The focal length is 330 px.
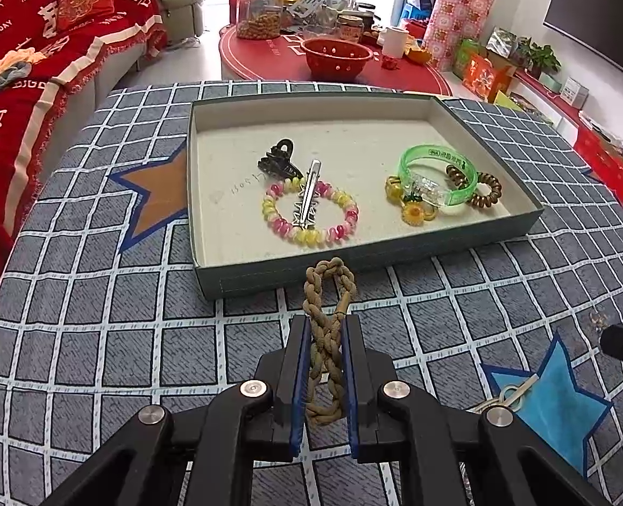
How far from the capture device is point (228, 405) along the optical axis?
0.231ft

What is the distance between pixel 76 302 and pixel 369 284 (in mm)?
206

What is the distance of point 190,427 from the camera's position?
0.07 metres

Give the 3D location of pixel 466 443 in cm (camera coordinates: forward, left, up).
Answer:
(6.0, -3.4, -4.4)

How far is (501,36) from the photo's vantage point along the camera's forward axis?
6.180ft

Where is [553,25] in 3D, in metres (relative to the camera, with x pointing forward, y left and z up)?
(1.374, -1.604, 1.514)

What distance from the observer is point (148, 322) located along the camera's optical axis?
0.614 feet

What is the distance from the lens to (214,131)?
0.32m

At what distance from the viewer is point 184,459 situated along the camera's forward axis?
0.209 ft

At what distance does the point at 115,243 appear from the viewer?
0.22 meters

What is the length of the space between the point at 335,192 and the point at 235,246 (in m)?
0.09

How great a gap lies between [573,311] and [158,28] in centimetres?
235.4

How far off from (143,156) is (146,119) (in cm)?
8.9

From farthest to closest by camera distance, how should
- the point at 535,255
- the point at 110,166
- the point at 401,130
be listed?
the point at 401,130
the point at 110,166
the point at 535,255

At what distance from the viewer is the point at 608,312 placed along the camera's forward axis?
0.715ft

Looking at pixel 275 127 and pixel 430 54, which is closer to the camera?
pixel 275 127

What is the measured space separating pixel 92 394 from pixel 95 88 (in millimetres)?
1393

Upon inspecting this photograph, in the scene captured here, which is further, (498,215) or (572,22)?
(572,22)

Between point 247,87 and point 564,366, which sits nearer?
point 564,366

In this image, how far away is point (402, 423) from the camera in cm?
6.8

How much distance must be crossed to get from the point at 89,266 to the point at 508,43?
2871 millimetres

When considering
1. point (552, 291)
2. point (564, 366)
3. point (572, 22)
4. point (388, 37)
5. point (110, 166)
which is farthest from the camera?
point (572, 22)

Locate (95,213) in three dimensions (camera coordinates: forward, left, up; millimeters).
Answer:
(237, 183, 31)
